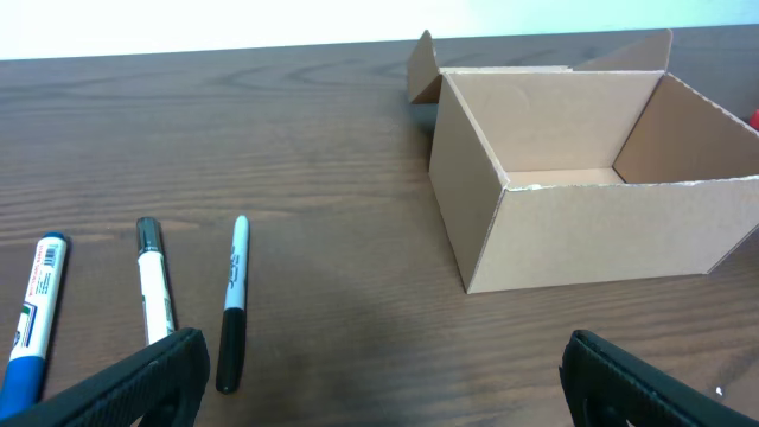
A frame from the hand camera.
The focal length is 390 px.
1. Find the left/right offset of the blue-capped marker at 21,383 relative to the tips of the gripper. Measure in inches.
left: 7.5 inches
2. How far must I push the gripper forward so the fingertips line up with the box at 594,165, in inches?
about 11.6 inches
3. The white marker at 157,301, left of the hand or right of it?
left
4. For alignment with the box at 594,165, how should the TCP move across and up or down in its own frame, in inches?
right: 8.4 inches, then down: 2.1 inches
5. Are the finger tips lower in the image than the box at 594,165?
yes
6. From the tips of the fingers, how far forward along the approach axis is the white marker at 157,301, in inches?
about 4.7 inches
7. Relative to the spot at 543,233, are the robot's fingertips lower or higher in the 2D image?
lower
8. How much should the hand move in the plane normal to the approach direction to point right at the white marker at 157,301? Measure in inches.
left: 5.5 inches, then down: 3.2 inches
